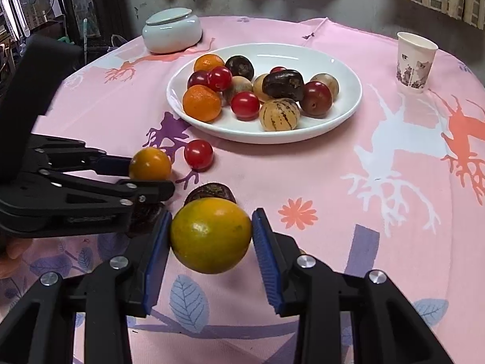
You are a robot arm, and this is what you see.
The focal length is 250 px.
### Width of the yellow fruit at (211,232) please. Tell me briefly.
1.5 in or so.

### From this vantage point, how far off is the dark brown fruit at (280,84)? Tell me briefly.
Roughly 9.2 in from the viewpoint.

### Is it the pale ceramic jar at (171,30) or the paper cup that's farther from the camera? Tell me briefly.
The pale ceramic jar is farther.

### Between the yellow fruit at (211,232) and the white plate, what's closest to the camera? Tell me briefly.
The yellow fruit is in front.

